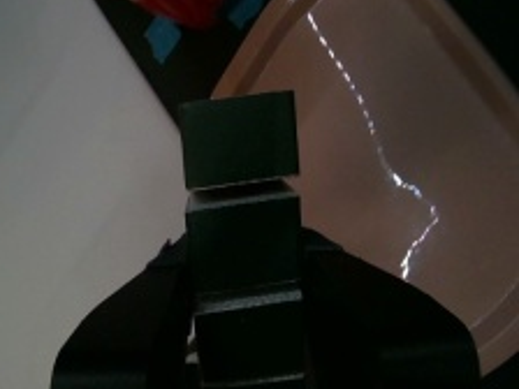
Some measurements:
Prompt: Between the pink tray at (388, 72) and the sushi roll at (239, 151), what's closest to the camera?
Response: The sushi roll

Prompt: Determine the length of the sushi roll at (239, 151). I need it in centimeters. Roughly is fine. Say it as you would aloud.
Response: Four centimetres

